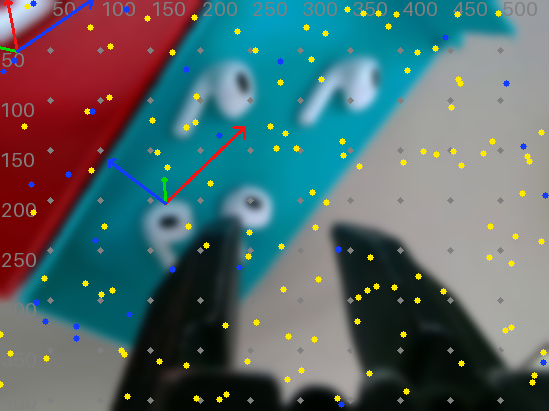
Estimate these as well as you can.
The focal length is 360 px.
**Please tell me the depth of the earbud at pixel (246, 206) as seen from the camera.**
around 0.129 metres

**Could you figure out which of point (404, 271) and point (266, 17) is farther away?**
point (266, 17)

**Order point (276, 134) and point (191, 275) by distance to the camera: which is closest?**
point (191, 275)

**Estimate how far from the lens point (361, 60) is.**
around 0.121 metres

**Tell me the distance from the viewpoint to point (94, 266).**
around 0.125 metres

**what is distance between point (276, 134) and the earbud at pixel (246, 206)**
around 0.027 metres

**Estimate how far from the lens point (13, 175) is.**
around 0.109 metres

